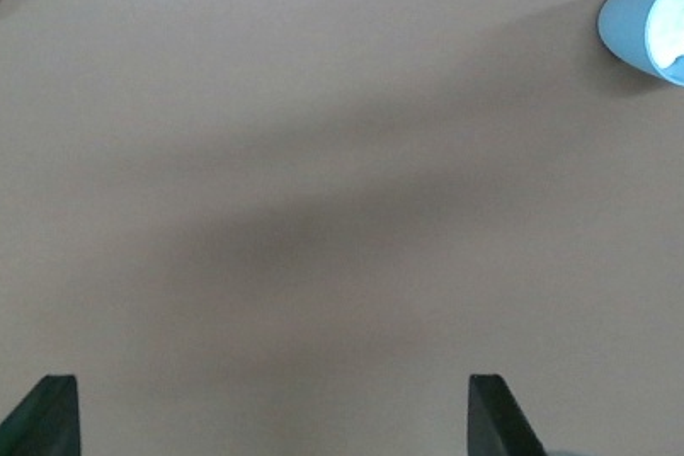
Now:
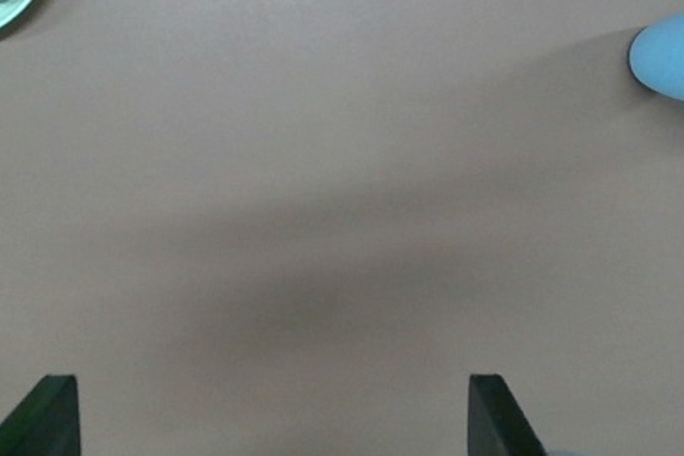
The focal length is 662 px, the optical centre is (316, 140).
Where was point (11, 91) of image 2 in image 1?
out of view
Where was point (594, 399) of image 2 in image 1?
[567, 354]
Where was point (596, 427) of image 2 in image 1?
[569, 381]
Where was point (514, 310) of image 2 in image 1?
[488, 275]
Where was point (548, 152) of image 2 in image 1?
[519, 120]
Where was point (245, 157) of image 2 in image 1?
[217, 138]
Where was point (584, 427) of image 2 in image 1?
[557, 381]
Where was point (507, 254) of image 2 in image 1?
[481, 222]
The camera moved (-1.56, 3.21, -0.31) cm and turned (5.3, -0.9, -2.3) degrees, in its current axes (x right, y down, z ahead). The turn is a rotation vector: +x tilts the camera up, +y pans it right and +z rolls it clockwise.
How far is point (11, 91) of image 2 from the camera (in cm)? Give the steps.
In image 1: out of view, so can't triangulate
Depth by eye ≈ 54.7 cm
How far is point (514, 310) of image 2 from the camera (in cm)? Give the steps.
In image 1: (488, 275)
Lens distortion: small
Corrected for the turn = (488, 275) rotated by (-5.3, 0.9, 2.3) degrees = (496, 348)
Shift in y = 348 - 310 = 38 px
Pixels from centre = 348 - 140 = 208 px
Depth = (focal length * move down - pixels from centre * move ahead) / shift = (662 * 3.21 - 208 * (-0.31)) / 38 = (2125.02 - (-64.48)) / 38 = 2189.5 / 38 = 57.6 cm
